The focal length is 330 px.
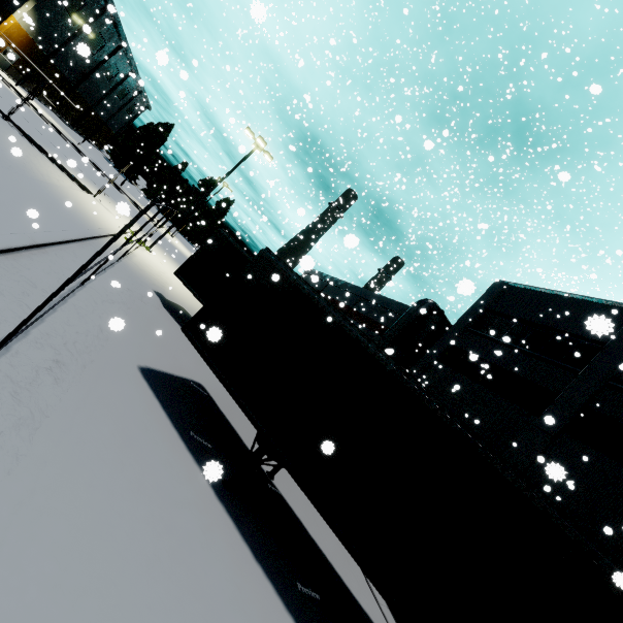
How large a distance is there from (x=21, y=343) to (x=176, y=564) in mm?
4000

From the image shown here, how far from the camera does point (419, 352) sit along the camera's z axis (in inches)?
940

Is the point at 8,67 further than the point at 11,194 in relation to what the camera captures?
Yes

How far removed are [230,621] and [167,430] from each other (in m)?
3.44

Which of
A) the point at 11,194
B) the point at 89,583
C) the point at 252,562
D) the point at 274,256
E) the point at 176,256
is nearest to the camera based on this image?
the point at 89,583

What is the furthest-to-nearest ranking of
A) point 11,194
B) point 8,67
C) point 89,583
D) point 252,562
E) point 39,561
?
1. point 8,67
2. point 11,194
3. point 252,562
4. point 89,583
5. point 39,561

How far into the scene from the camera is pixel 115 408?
5868 millimetres

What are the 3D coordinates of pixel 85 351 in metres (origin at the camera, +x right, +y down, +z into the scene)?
(-4.40, 0.77, 6.40)

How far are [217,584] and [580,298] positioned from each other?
21.0 meters

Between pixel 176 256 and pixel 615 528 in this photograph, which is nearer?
pixel 615 528

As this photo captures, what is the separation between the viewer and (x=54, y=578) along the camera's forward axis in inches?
122

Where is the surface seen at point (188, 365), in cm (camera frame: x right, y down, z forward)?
(-396, 174, 1056)

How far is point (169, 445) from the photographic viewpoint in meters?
6.31

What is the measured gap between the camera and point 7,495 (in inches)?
133

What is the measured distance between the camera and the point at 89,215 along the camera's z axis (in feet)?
49.2

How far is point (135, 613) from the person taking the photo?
343 centimetres

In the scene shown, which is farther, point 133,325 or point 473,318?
point 473,318

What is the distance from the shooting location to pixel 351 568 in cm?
828

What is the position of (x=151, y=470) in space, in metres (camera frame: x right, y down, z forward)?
(-2.61, 2.59, 5.34)

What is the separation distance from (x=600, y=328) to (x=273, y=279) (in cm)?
432

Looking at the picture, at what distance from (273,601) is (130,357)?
5.79 metres

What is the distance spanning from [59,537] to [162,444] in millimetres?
2724

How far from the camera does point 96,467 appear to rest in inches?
178
